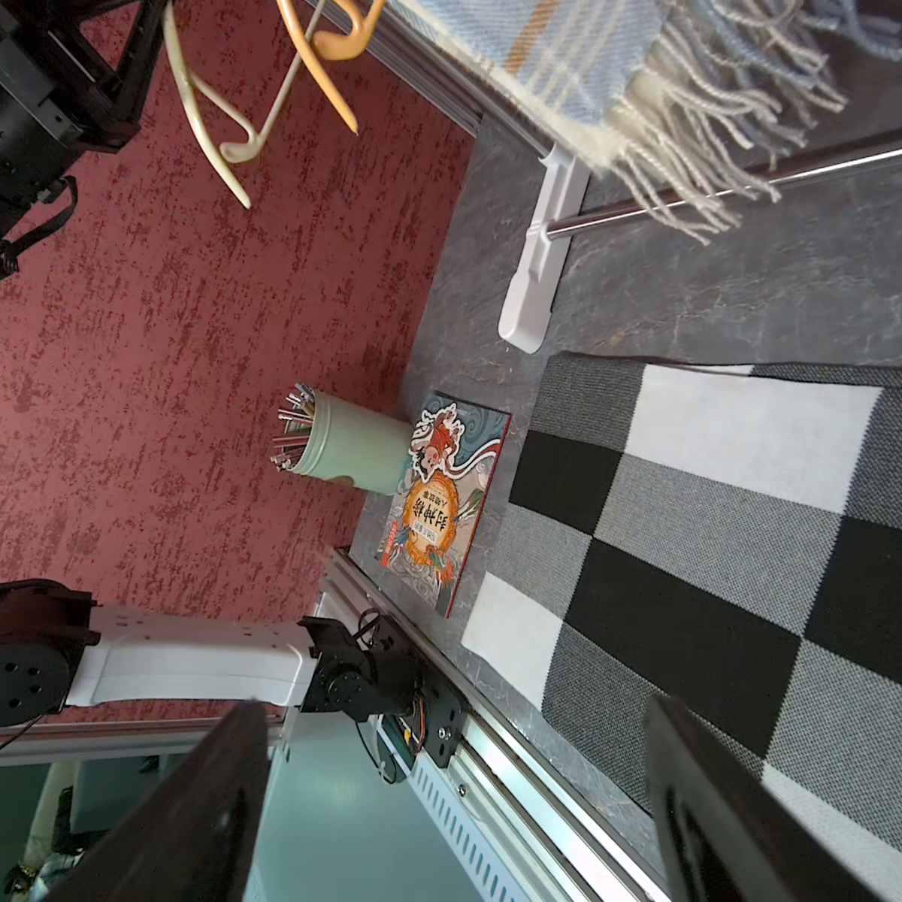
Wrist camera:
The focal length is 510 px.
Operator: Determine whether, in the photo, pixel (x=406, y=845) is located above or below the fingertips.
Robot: below
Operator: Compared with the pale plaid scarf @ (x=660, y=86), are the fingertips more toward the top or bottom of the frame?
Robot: bottom
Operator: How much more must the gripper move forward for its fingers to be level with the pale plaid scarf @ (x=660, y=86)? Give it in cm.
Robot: 24.8
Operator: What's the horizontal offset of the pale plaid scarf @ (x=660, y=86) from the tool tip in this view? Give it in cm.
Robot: 10.7 to the right
